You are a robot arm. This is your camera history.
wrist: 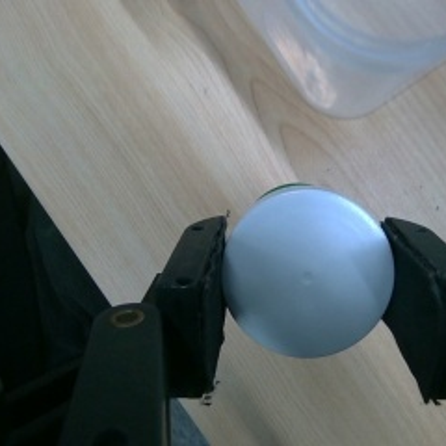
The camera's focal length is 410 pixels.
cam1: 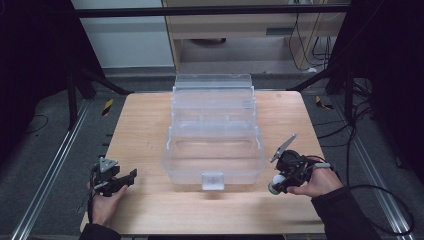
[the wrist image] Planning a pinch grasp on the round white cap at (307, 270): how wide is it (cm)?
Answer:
Best guess: 3.7cm.
